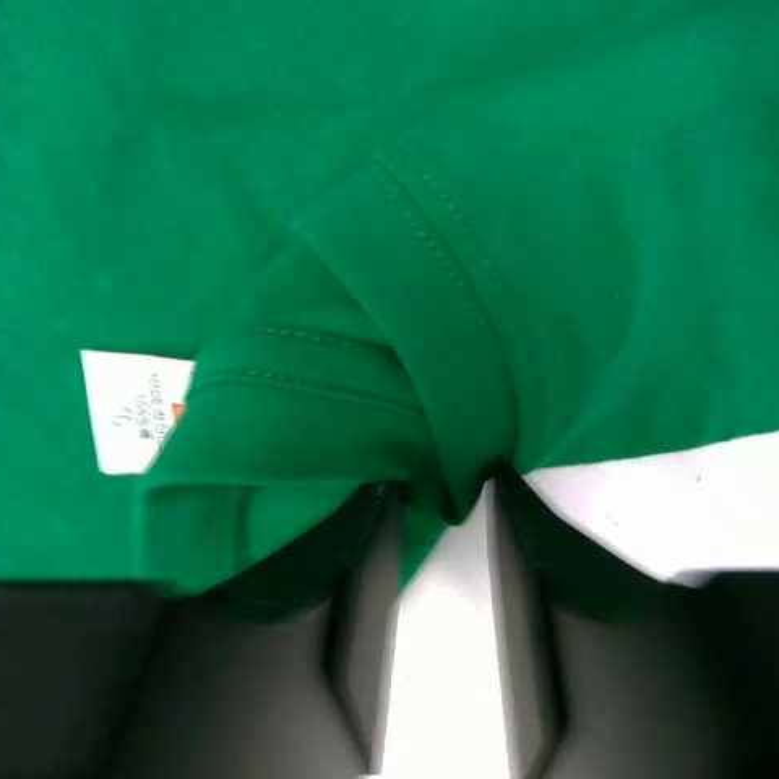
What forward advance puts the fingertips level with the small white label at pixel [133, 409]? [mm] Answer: 20 mm
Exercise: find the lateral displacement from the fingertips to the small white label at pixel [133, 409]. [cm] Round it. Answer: 8 cm left
